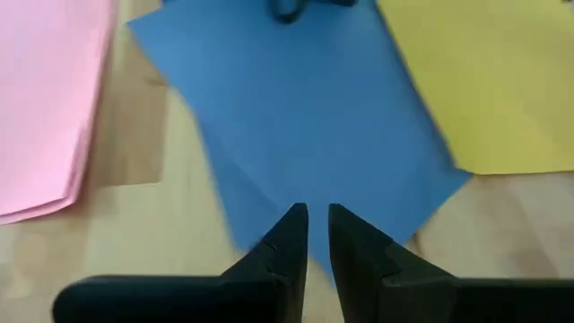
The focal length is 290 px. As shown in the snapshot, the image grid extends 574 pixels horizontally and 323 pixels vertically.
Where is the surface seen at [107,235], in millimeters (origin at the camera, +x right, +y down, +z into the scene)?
(-117, 46, 185)

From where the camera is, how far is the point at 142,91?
24.2 cm

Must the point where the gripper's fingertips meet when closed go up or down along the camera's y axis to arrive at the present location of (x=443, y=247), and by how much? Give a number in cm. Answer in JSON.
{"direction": "down", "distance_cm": 3.8}

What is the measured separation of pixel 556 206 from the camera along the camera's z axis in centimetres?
22.1

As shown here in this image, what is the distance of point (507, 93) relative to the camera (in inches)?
10.83

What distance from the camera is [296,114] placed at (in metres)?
0.241

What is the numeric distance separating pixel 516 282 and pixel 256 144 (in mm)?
200

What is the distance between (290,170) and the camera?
0.713 feet

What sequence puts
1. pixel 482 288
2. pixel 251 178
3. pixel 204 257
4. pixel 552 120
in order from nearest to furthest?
pixel 482 288
pixel 204 257
pixel 251 178
pixel 552 120

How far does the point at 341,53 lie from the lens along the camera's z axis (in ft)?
0.918

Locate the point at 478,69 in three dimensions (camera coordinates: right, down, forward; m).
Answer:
(0.190, -0.094, 0.288)

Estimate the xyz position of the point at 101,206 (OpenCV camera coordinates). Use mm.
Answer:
(-126, 29, 193)

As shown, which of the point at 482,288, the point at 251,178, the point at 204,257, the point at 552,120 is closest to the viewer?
the point at 482,288

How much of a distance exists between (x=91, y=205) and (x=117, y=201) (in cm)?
1.6

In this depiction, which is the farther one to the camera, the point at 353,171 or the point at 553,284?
the point at 353,171

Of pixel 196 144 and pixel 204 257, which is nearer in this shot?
pixel 204 257

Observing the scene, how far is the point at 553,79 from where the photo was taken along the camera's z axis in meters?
0.289

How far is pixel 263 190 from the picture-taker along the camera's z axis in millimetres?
208

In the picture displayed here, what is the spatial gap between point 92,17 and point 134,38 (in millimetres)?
55

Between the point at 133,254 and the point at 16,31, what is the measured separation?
0.248 m

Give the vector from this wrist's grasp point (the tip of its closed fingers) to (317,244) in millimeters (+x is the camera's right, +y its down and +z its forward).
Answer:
(8, 34, 83)

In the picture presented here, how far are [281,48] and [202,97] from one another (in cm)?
9.1

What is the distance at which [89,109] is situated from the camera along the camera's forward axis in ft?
0.752

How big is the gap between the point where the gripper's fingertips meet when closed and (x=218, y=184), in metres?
0.115

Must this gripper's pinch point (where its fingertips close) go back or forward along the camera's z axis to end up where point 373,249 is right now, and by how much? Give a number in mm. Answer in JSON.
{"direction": "back", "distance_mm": 41}

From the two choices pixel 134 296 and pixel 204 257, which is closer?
pixel 134 296

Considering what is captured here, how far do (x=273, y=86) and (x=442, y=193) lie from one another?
0.161 meters
